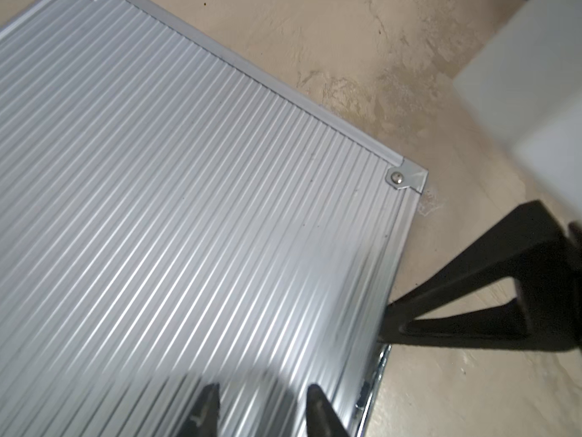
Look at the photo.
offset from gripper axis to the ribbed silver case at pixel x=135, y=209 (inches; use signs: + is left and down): (2.1, -1.7)
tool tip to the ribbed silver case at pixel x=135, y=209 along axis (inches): 1.9
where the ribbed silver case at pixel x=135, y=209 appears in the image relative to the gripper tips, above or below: above
